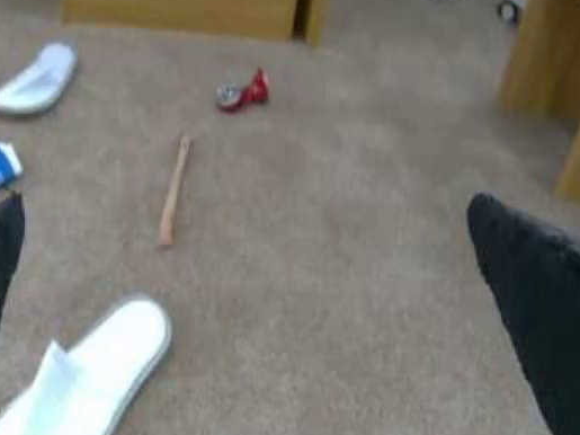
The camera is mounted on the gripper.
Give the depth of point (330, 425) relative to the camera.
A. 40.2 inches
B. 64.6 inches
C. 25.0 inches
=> C.
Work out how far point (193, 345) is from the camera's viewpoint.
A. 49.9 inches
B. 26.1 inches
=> B.
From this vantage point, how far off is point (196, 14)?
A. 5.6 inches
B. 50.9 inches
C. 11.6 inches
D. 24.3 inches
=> B.
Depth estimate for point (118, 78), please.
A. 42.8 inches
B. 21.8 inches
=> A.
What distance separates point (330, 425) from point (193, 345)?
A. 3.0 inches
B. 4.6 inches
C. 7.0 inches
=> C.
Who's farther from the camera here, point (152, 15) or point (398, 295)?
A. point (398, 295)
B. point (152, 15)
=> B.
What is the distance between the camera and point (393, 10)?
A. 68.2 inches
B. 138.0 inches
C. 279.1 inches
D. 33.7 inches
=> A.
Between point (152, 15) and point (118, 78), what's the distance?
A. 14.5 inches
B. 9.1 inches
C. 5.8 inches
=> B.
